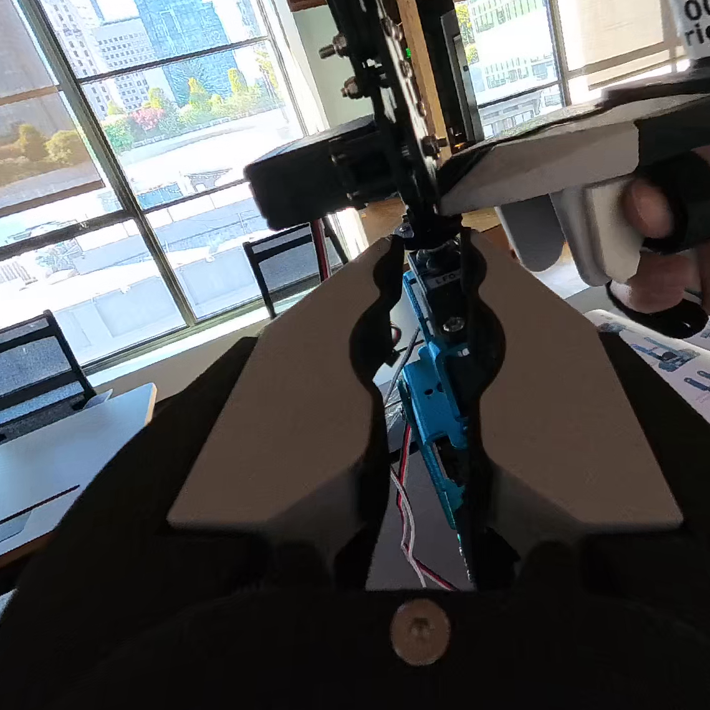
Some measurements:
### i need the depth for pixel x=665, y=53
A) 2.05 metres
B) 3.71 metres
B

### Depth reading at pixel x=406, y=187?
A) 0.08 metres
B) 0.12 metres
B

### What's the length of the vector from pixel x=406, y=187 to pixel x=96, y=163?
A) 6.59 metres
B) 12.14 metres
C) 3.58 metres
D) 22.33 metres
C

